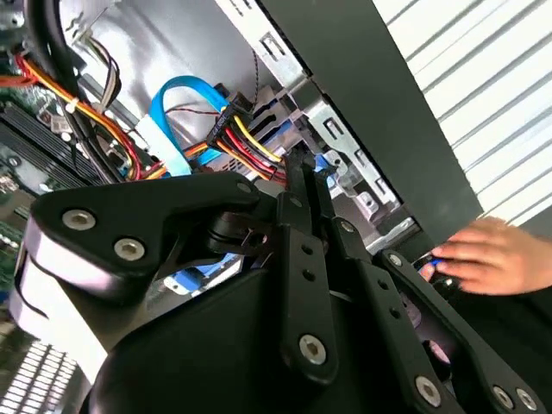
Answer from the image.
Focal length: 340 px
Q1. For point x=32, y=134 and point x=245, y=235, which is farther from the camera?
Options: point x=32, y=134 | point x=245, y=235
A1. point x=32, y=134

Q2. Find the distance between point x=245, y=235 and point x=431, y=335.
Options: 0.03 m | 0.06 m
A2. 0.06 m

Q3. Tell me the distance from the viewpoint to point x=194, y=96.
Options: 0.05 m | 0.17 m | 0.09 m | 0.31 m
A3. 0.31 m

